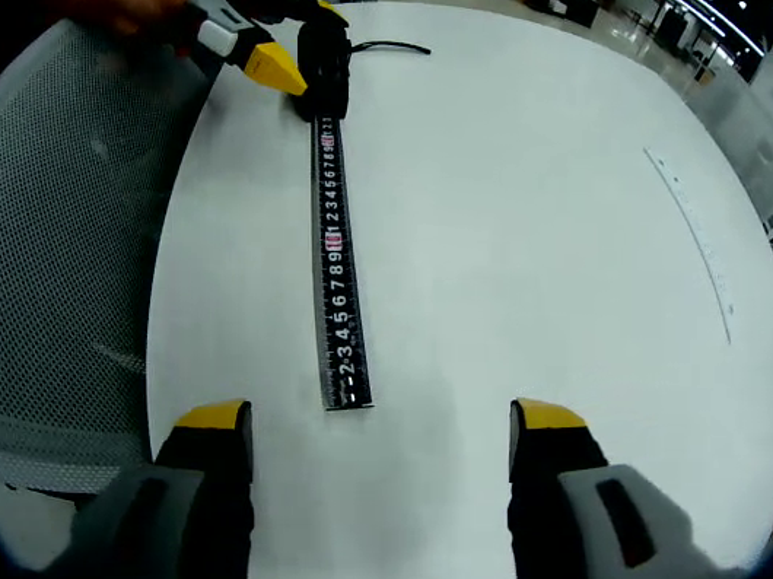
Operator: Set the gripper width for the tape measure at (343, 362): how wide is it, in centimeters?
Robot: 2.5
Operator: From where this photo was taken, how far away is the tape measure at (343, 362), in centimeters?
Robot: 16.0
